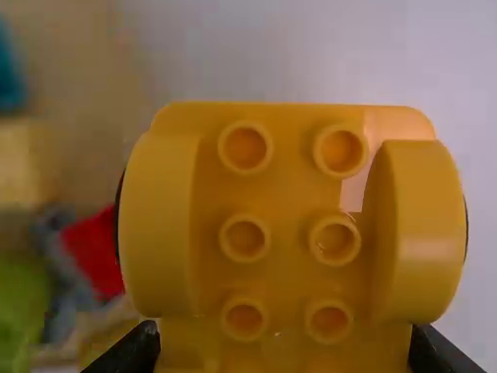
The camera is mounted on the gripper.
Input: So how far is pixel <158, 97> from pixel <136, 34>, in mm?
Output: 24 millimetres
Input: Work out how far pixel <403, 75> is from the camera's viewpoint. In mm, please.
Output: 148 millimetres
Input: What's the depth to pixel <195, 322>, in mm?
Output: 74 millimetres
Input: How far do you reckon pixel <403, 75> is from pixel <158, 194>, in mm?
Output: 121 millimetres
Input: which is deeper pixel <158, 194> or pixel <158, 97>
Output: Pixel <158, 97>
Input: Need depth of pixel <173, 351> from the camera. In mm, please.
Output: 75 millimetres
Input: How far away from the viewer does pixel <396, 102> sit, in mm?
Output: 151 millimetres
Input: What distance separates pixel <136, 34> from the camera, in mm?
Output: 152 millimetres
